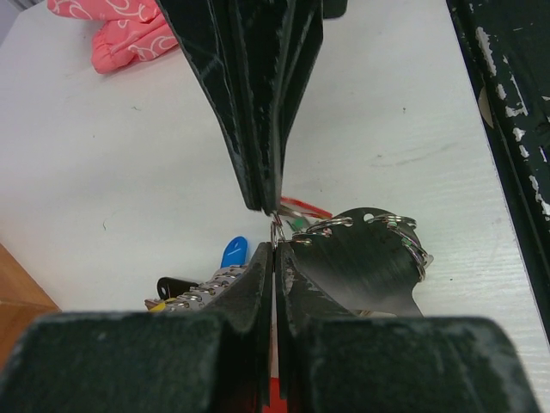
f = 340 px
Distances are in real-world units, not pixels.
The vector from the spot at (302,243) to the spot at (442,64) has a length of 0.185 m.
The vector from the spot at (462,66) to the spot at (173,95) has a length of 0.262 m.
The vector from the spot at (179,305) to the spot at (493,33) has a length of 0.269 m.
